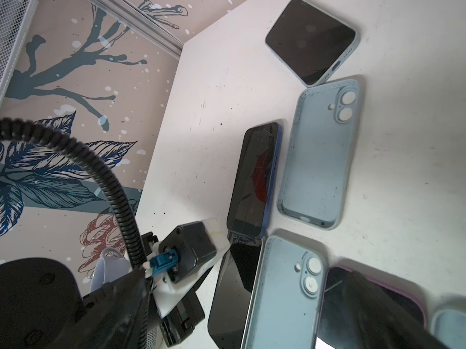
If the gripper shifted slightly left, as seen from its camera, would its distance to the phone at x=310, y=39 become larger or smaller? Answer in JSON. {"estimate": "larger"}
To separate the phone from the gripper, is it good advice to move the phone toward the camera image's left? Answer in JSON. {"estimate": "no"}
